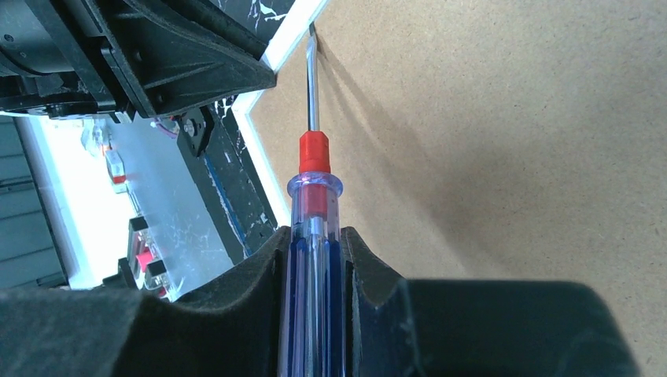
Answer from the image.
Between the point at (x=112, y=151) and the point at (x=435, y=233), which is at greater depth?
point at (x=112, y=151)
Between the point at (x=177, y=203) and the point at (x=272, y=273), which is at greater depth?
point at (x=177, y=203)
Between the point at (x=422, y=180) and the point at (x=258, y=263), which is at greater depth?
point at (x=422, y=180)
